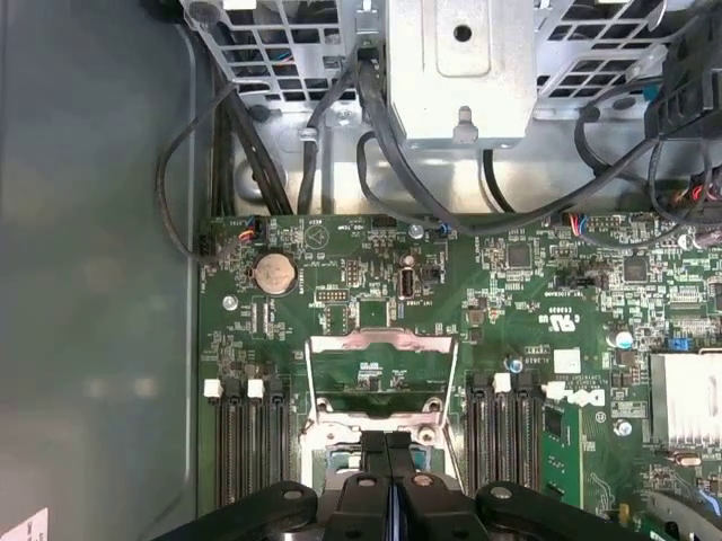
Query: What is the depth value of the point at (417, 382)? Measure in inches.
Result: 8.8 inches
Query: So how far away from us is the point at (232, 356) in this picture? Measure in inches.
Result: 8.9 inches
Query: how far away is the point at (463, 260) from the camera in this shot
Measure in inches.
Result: 8.9 inches
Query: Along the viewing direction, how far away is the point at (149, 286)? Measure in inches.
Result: 7.2 inches
